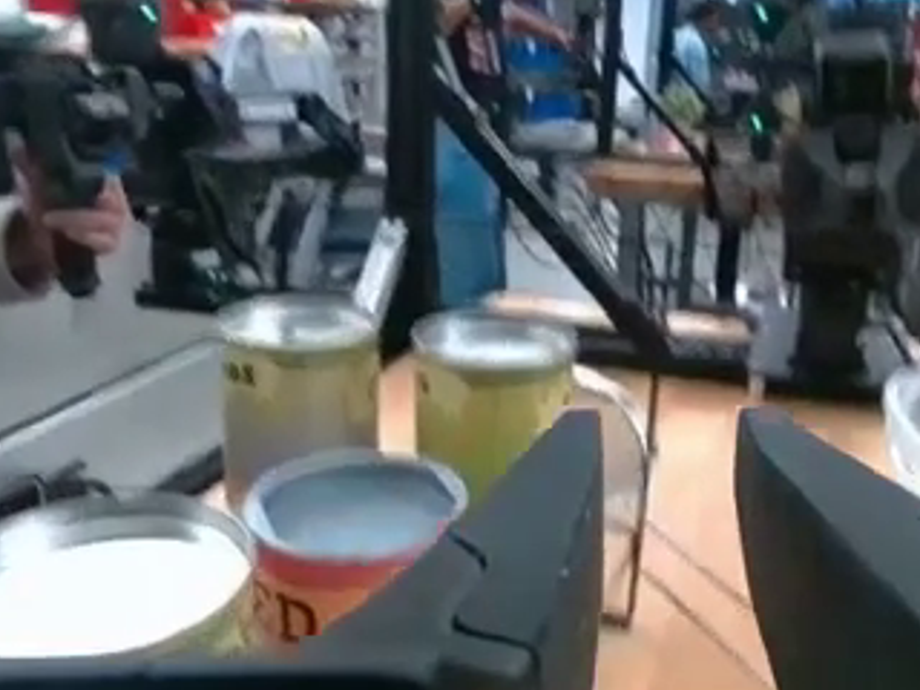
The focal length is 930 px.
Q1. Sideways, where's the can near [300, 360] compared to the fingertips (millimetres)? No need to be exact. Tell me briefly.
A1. Probably 127 mm left.

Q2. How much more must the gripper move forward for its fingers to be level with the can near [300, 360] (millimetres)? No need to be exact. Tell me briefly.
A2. Approx. 236 mm.

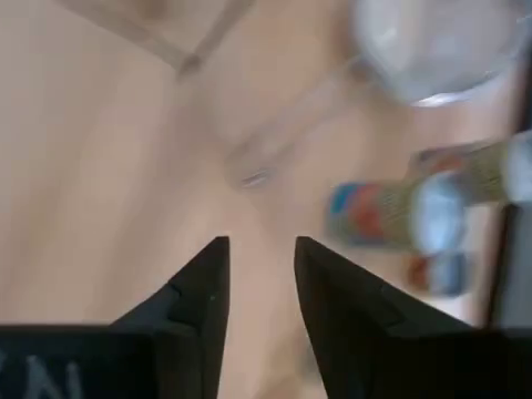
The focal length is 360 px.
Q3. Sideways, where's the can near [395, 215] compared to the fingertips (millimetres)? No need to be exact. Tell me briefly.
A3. Probably 128 mm right.

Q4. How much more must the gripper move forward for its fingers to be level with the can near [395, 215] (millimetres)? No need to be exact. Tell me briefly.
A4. Approx. 172 mm.

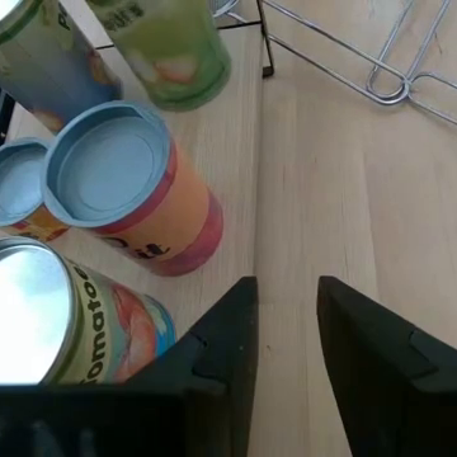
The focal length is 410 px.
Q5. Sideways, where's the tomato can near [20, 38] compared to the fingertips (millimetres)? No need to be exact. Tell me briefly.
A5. Probably 142 mm left.

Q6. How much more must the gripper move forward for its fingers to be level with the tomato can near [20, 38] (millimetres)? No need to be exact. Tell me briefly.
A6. Approx. 154 mm.

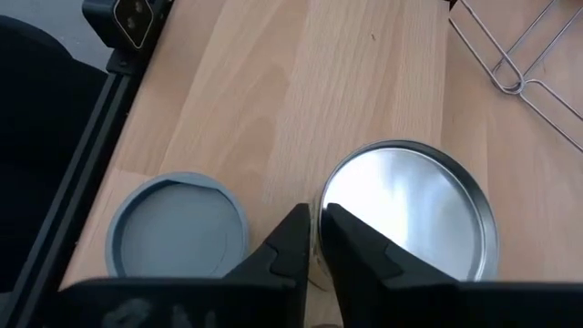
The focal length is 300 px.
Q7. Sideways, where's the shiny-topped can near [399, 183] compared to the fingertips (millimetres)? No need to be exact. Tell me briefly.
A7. Probably 34 mm right.

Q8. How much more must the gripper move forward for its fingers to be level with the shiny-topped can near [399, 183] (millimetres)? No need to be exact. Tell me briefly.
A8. Approx. 14 mm.

